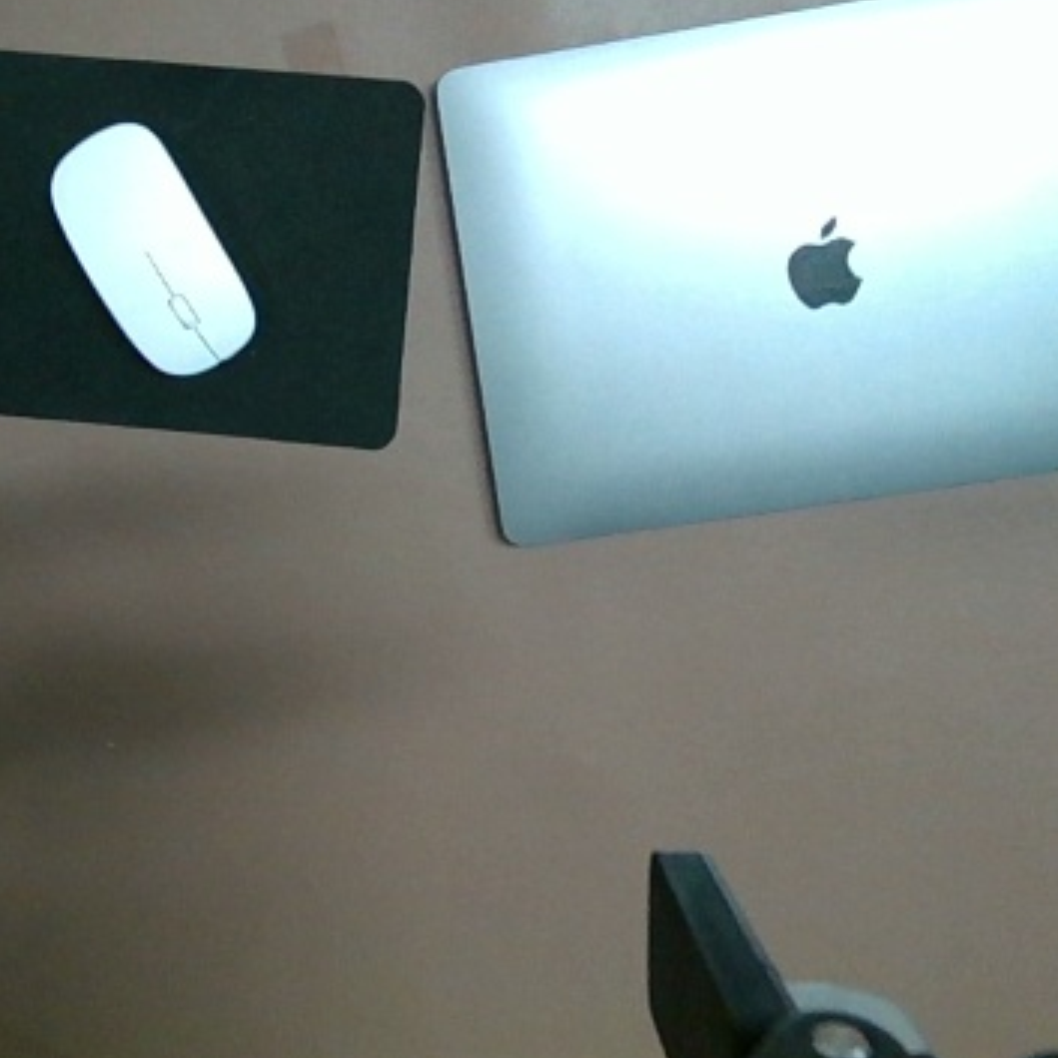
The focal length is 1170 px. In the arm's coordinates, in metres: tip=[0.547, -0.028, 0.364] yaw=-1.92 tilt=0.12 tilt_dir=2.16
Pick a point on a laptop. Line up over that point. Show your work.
Laptop: pixel (834, 253)
Where the gripper would land: (421, 433)
Gap right in the picture ≈ 0.178 m
Gap up in the picture ≈ 0.079 m
Picture right, in the arm's axes = (cos(yaw), sin(yaw)) = (cos(-1.92), sin(-1.92)) = (-0.342, -0.940)
Picture up, in the arm's axes = (-sin(yaw), cos(yaw)) = (0.940, -0.342)
Move = gap right * picture right + gap up * picture up = 0.178 * (-0.342, -0.940) + 0.079 * (0.940, -0.342) = (0.013, -0.194) m
New position = tip + move = (0.547, -0.028) + (0.013, -0.194) = (0.560, -0.222) m
Distance to move = sqrt(0.013^2 + (-0.194)^2) = 0.194 m
Lined up to begin with (within 0.02 m)? 0.194 >= 0.02, so no
